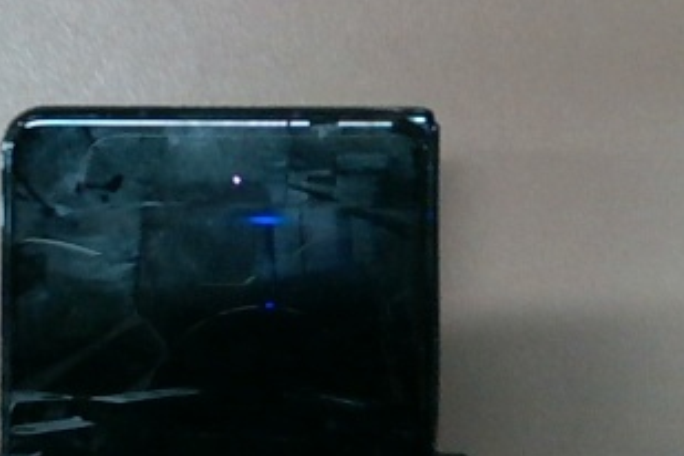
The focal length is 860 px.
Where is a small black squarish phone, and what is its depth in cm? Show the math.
Pixel: (218, 392)
Opposite edges: (3, 397), (437, 397)
Apparent size = 437 − 3 = 434 px
Actual size ≈ 6.6 cm
Depth = focal length × actual size / apparent size = 860 × 6.6 / 434 = 13.1 cm
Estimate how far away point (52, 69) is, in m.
0.166
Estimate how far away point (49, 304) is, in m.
0.132
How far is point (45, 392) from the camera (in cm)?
13.1
